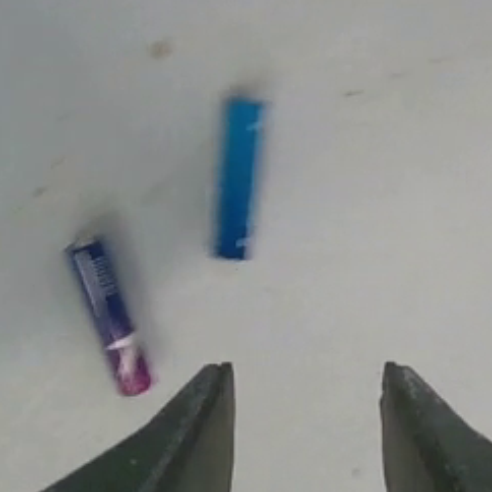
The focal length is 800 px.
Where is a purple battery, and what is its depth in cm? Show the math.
Position in the image: (88, 255)
Edge pixels: (81, 237), (141, 392)
Apparent span = √((141 - 81)² + (392 - 237)²) = 166 px
Physical span ≈ 4.7 cm
Depth = focal length × physical span / apparent span = 800 × 4.7 / 166 = 22.7 cm
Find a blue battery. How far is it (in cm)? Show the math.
Position in the image: (242, 137)
Edge pixels: (228, 259), (246, 95)
Apparent span = √((246 - 228)² + (259 - 95)²) = 165 px
Physical span ≈ 4.4 cm
Depth = focal length × physical span / apparent span = 800 × 4.4 / 165 = 21.3 cm
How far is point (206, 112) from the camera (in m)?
0.214
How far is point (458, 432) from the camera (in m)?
0.109
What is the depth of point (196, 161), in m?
0.216
